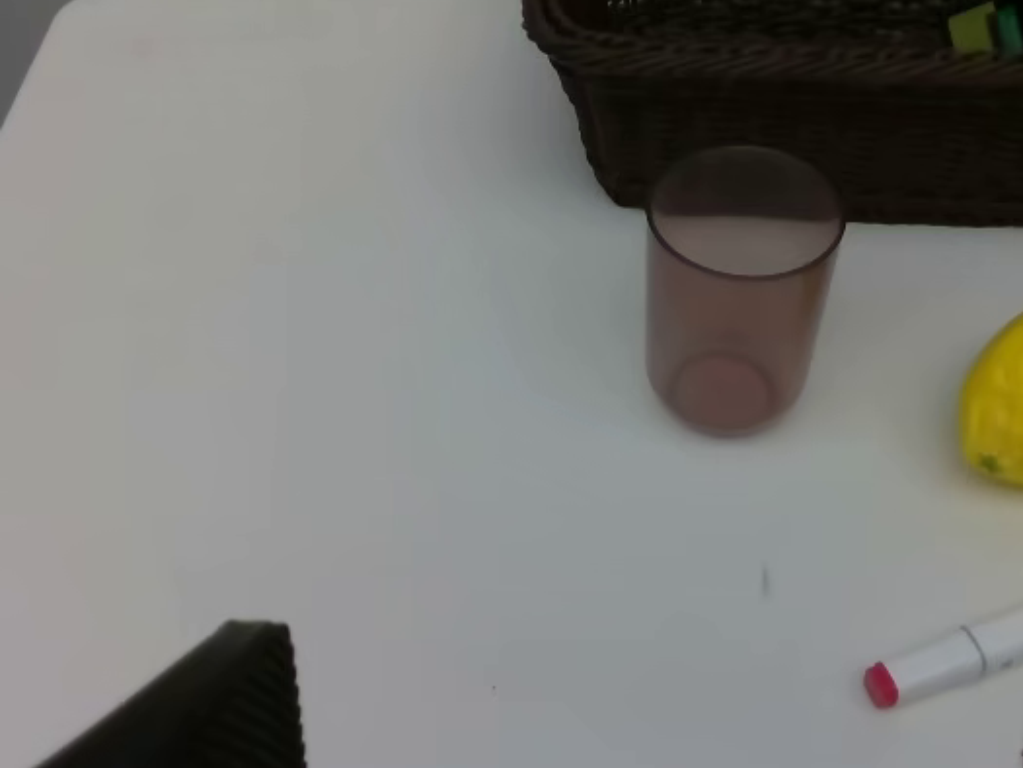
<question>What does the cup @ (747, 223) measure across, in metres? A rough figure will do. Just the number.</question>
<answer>0.06</answer>
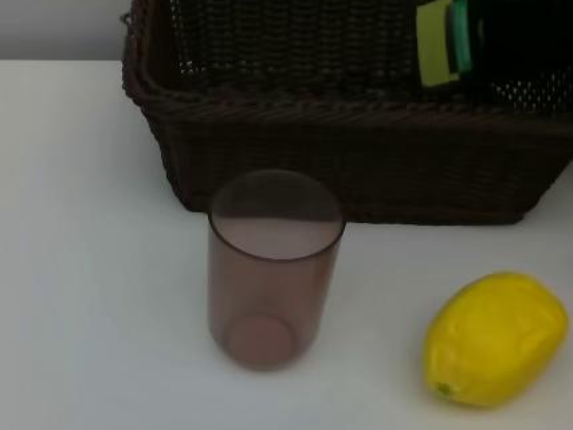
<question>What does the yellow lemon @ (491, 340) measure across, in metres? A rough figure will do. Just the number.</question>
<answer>0.08</answer>
